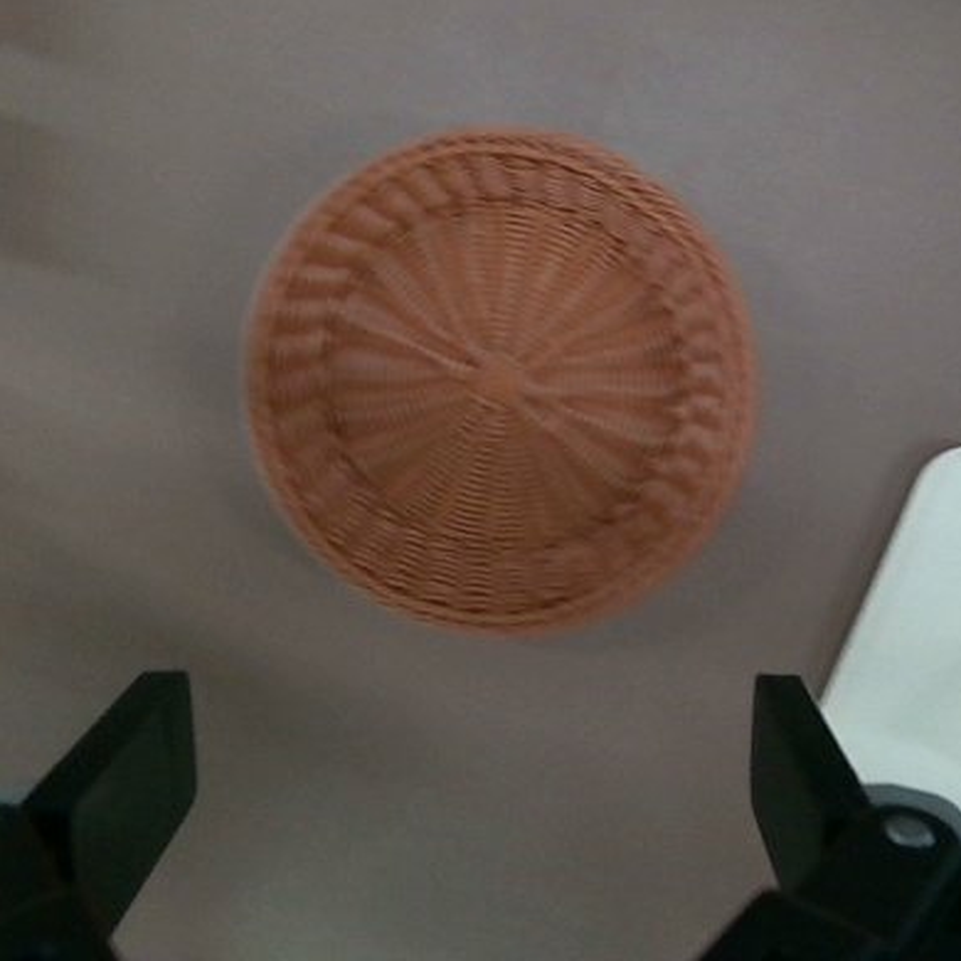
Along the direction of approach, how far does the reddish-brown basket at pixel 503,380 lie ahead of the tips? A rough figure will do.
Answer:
43 centimetres.
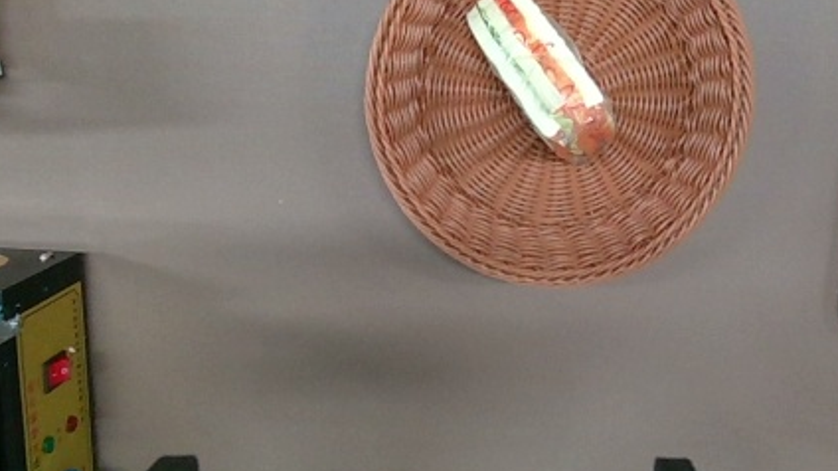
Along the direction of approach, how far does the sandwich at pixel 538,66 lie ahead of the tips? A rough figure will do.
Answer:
39 centimetres.
